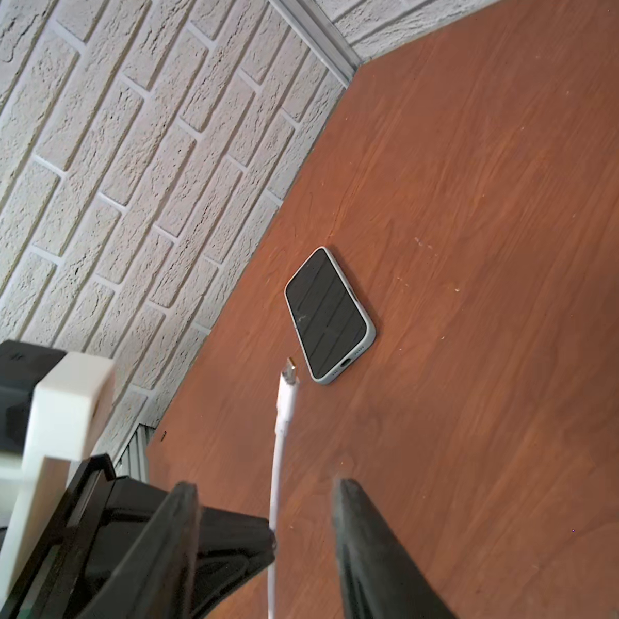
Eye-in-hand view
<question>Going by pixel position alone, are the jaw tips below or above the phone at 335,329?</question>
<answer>Below.</answer>
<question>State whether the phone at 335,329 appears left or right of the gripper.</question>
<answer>Right.</answer>
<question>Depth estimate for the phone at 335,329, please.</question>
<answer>About 333 millimeters.</answer>
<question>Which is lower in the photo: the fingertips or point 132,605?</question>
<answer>Point 132,605.</answer>
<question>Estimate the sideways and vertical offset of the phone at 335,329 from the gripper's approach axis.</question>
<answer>Right 62 millimeters; down 82 millimeters.</answer>
